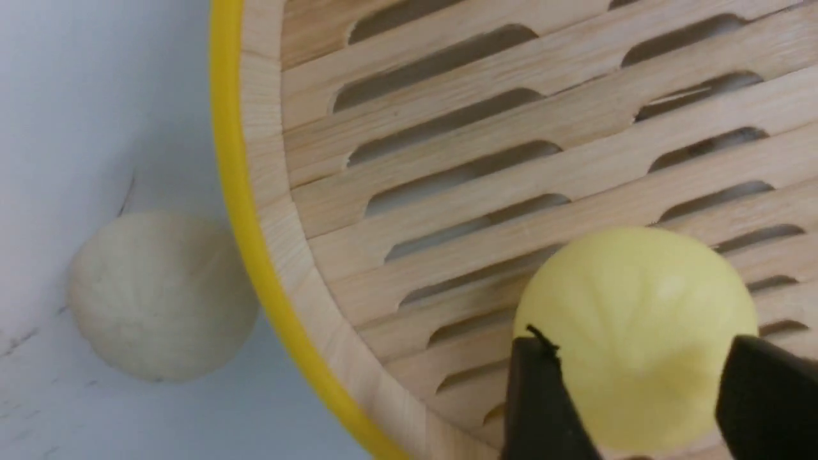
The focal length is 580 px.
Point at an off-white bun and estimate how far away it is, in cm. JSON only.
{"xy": [163, 304], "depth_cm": 18.1}
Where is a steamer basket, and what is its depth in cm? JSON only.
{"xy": [450, 131], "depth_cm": 14.2}
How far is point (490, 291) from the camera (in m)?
0.150
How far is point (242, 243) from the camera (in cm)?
11.8
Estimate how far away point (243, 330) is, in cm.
18.3
